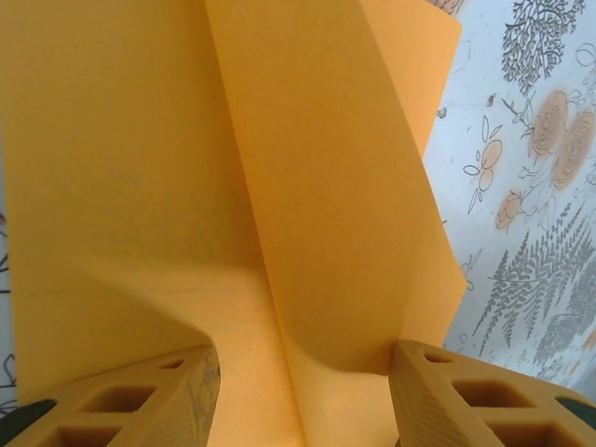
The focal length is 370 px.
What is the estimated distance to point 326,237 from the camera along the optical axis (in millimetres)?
82

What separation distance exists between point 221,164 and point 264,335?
0.166ft

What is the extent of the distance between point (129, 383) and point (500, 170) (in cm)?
14.5

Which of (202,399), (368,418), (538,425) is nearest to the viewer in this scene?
(538,425)

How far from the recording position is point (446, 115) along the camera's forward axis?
4.40 inches

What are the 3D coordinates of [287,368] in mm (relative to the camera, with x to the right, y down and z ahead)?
(-2, 44, 111)

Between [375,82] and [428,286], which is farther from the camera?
[428,286]

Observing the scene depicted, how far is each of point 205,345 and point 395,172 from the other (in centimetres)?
6.1

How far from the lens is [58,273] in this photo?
6.5cm

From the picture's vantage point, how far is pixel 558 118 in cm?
15.8

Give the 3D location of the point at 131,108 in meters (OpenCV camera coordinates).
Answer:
(-0.028, -0.020, 0.062)

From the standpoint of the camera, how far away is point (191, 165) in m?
0.07

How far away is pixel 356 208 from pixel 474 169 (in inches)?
2.93

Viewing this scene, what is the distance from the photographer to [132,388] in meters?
0.07

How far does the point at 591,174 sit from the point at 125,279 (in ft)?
0.82

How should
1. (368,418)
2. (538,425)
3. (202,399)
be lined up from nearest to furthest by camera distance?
(538,425), (202,399), (368,418)

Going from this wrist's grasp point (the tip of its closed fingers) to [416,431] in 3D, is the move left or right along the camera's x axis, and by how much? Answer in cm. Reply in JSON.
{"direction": "right", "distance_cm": 2.3}

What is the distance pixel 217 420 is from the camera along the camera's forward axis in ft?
0.34

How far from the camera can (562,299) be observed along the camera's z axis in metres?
0.27

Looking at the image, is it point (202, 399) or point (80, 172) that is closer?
point (80, 172)

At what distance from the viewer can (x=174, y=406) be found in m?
0.07

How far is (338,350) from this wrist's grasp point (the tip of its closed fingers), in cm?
1.0

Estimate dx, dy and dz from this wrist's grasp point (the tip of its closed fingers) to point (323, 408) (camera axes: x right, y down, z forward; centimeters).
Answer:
(0.6, 1.7, 0.9)

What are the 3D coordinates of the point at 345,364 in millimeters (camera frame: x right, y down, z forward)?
(14, 38, 97)

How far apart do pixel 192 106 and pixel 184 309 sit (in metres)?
0.04

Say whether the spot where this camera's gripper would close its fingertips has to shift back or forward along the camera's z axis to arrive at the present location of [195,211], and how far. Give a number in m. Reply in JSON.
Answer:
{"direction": "back", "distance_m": 0.017}

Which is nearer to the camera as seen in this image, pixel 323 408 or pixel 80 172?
pixel 80 172
